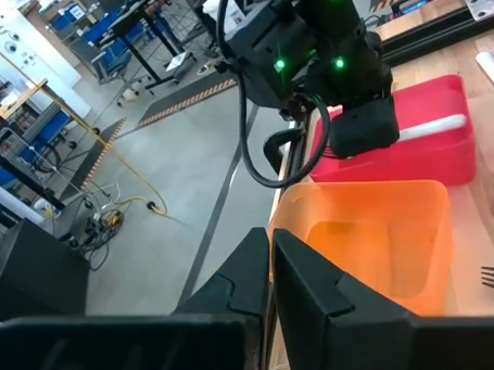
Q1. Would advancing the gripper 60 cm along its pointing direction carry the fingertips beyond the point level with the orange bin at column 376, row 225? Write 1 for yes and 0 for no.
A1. 1

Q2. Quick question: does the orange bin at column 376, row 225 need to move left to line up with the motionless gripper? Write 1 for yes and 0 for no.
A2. 1

